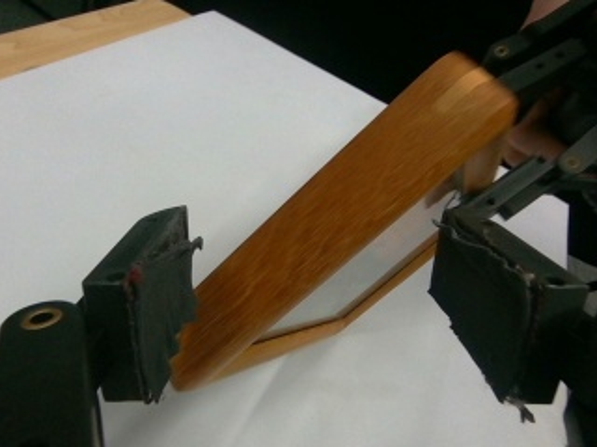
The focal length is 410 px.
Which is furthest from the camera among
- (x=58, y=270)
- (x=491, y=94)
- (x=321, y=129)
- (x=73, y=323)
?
(x=321, y=129)

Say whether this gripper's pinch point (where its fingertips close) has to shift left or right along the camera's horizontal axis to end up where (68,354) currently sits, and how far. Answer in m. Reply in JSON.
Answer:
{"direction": "left", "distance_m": 0.037}

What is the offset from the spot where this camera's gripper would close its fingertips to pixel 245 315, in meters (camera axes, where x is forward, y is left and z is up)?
(0.030, 0.022, -0.025)

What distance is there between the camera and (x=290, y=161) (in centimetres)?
37.2

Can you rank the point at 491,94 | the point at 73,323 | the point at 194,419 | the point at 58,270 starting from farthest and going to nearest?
1. the point at 58,270
2. the point at 194,419
3. the point at 491,94
4. the point at 73,323

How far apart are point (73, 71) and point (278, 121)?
7.74 inches

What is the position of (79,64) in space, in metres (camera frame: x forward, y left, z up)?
(0.370, 0.207, 0.151)

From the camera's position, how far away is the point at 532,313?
7.1 centimetres

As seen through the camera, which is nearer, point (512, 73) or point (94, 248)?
point (512, 73)

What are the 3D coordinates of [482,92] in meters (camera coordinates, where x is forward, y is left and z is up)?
(0.123, -0.054, 0.039)

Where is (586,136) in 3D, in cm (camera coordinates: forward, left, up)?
(16.4, -11.2, 3.4)

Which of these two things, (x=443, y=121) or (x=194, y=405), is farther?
(x=194, y=405)

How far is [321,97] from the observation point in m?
0.47

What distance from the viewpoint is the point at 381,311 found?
292mm

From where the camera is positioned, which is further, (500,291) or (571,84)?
(571,84)

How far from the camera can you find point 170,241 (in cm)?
8.9

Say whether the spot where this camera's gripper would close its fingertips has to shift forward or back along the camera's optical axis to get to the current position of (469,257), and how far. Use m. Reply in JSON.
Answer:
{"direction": "back", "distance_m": 0.028}

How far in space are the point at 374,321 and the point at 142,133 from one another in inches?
9.40

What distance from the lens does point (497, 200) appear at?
0.16 metres

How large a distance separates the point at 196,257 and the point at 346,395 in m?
0.13

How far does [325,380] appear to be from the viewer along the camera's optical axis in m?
0.24

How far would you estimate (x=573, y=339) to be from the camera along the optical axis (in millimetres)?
72

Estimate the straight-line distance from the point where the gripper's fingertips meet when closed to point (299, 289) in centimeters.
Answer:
2.9

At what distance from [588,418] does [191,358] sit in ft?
0.40

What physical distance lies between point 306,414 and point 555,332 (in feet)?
0.60

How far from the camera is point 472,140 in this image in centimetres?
12.4

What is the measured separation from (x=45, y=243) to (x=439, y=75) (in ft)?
0.78
